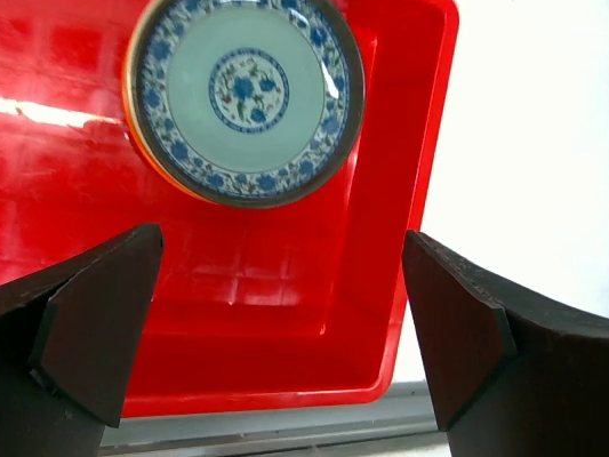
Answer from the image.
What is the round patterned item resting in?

A shiny red plastic tray or bin

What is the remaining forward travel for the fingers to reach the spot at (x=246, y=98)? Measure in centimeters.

approximately 14.3 centimeters

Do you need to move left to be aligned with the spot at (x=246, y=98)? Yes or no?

yes

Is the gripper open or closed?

The gripper is open, with its two dark fingers wide apart.

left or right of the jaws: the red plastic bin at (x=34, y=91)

left

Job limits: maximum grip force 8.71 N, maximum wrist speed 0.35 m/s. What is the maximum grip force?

The maximum grip force is 8.71 N.

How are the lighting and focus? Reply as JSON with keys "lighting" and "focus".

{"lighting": "bright, with glare on shiny surfaces", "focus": "slightly soft"}

